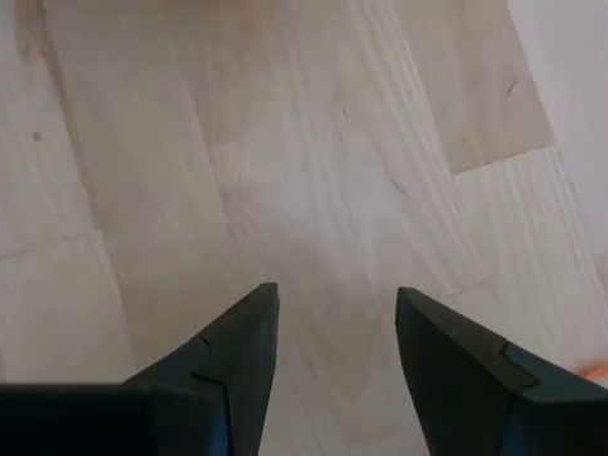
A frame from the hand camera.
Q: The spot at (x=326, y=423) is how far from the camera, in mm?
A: 156
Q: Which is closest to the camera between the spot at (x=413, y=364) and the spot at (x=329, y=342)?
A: spot at (x=413, y=364)
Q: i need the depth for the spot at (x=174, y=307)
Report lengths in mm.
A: 156
